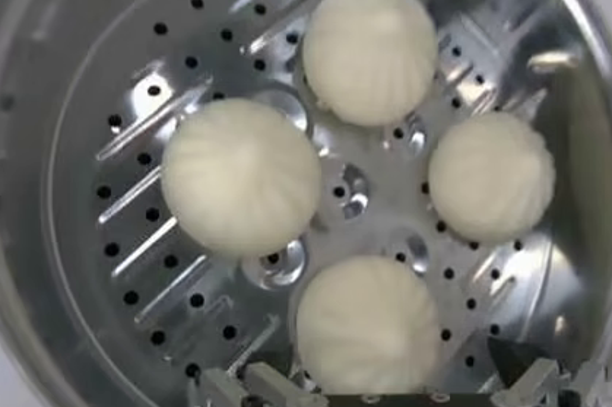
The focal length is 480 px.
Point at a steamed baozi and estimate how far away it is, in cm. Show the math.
Pixel: (368, 48)
Edges: (303, 52), (437, 52)
Size in pixels = 437 − 303 = 134 px
Real size ≈ 6.8 cm
Depth = focal length × real size / size in pixels = 480 × 6.8 / 134 = 24.4 cm
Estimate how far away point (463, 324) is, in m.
0.28
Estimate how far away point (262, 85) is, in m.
0.26
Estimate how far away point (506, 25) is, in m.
0.28
